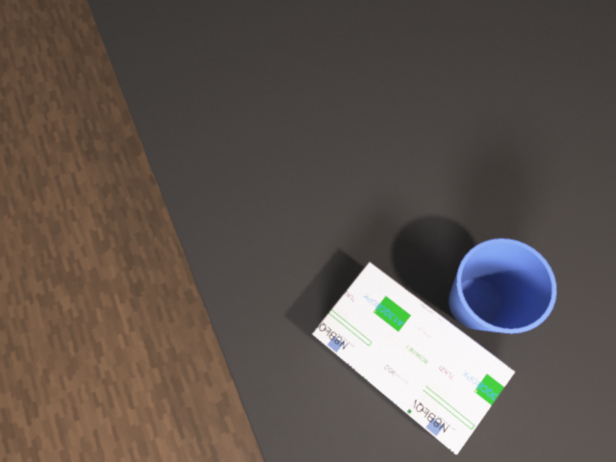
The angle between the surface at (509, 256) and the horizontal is 83 deg.
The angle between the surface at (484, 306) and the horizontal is 0 deg.
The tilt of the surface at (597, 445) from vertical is 90 deg.
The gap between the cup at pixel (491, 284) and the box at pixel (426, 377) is 1.0 centimetres.
